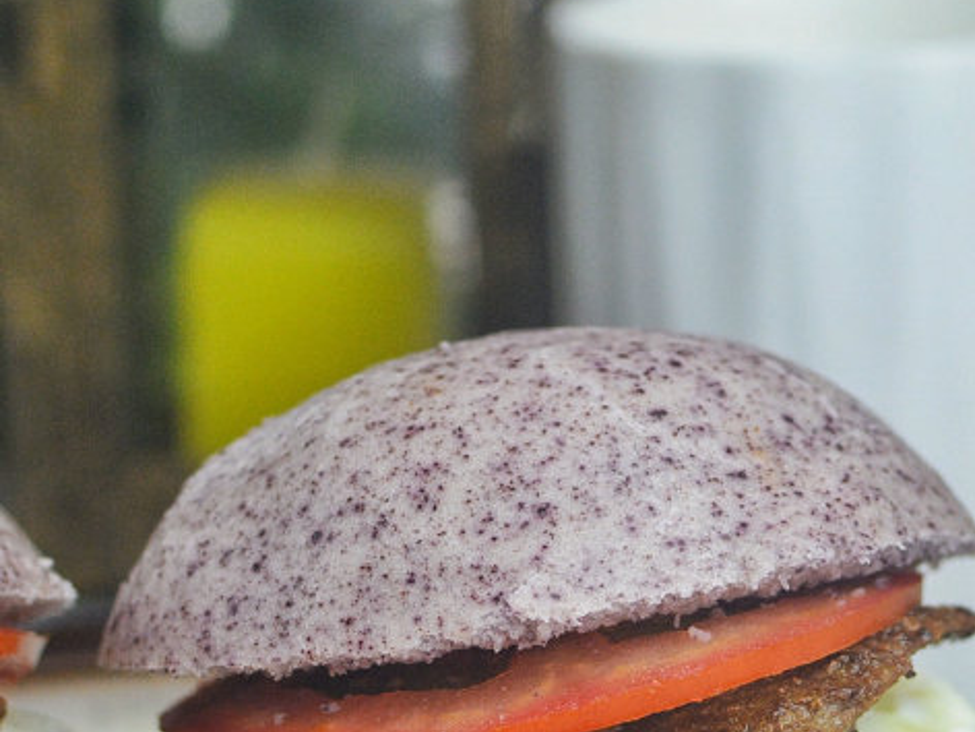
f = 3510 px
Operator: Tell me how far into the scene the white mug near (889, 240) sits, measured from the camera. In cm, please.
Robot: 54.9
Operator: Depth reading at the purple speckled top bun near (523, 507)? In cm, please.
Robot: 38.9
